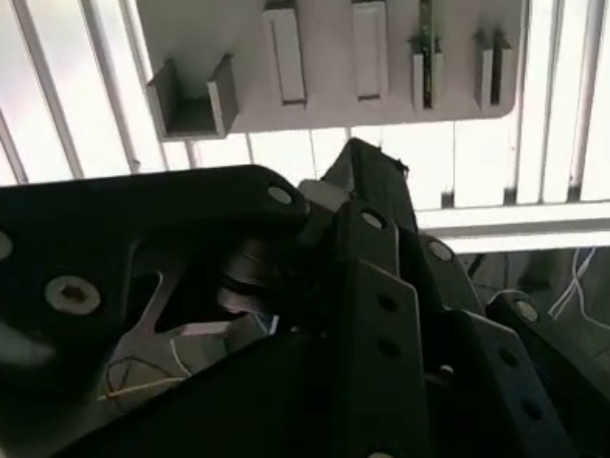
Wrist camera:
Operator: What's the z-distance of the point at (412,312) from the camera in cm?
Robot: 9.8 cm
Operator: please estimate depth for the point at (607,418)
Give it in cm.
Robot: 10.1 cm
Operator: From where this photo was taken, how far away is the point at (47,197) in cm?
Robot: 8.8 cm
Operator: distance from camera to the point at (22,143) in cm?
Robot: 39.6 cm
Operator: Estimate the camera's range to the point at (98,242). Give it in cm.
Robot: 8.5 cm
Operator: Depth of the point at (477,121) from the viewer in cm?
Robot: 36.3 cm
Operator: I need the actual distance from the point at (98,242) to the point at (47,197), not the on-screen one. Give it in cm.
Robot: 1.1 cm
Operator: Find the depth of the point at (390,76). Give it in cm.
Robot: 34.2 cm
